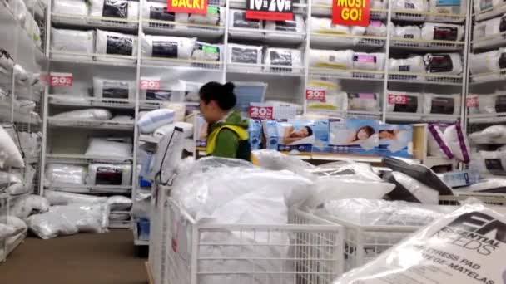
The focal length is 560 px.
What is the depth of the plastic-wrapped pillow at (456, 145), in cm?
337.7
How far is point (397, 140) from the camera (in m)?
3.598
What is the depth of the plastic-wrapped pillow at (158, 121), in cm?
421.5
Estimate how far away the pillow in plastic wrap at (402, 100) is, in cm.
559.0
